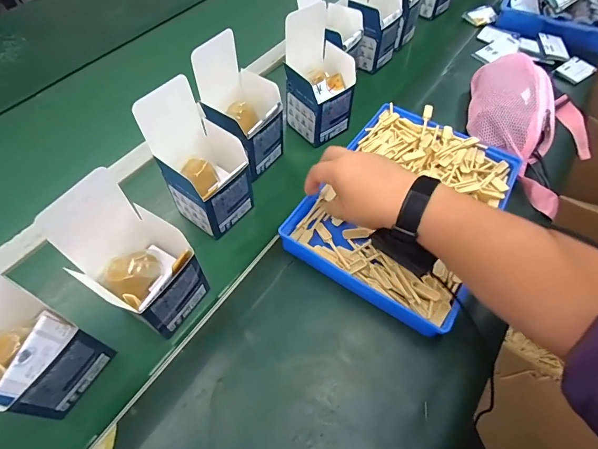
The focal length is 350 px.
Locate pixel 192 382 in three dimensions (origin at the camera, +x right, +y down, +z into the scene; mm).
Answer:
(-119, 177, 396)

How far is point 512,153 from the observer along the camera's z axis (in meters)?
0.54

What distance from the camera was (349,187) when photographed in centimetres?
37.8

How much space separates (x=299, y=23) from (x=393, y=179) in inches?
11.89

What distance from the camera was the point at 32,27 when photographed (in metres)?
0.78

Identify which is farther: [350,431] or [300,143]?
[300,143]

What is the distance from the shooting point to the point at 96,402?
1.326ft

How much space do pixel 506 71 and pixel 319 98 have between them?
348 millimetres

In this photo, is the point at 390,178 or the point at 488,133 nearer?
the point at 390,178

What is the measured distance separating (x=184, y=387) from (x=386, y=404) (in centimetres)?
22.4

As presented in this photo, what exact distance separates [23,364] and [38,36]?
2.513 feet

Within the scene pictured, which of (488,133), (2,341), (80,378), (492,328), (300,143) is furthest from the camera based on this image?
(300,143)

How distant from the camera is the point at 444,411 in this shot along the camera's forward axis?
0.39 m

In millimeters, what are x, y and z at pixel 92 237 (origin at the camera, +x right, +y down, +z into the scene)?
(-209, 14, 358)

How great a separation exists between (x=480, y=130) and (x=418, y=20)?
0.45m

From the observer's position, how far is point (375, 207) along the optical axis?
0.37m

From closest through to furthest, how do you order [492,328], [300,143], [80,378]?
[80,378] < [492,328] < [300,143]

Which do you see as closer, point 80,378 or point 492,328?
point 80,378

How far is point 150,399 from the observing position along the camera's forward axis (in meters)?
0.38

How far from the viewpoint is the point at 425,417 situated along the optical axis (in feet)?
1.25

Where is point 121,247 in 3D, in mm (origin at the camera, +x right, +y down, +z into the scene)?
(-200, 26, 398)

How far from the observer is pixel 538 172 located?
1.786 ft

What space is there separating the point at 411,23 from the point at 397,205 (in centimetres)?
60.2
